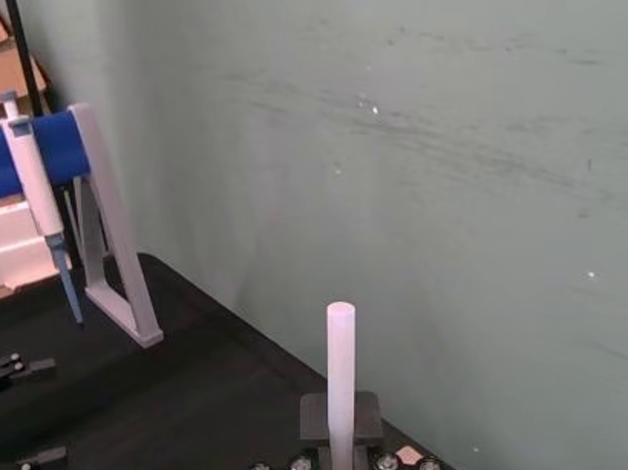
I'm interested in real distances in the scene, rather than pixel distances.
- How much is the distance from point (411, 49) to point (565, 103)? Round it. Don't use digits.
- Twenty-one centimetres
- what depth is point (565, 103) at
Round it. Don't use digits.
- Sixty-two centimetres
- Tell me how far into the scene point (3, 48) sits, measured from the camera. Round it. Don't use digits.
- One hundred sixty-two centimetres
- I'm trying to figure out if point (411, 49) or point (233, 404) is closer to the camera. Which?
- Point (233, 404)
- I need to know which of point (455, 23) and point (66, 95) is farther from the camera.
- Point (66, 95)
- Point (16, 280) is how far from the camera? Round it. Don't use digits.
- One hundred seventy-one centimetres
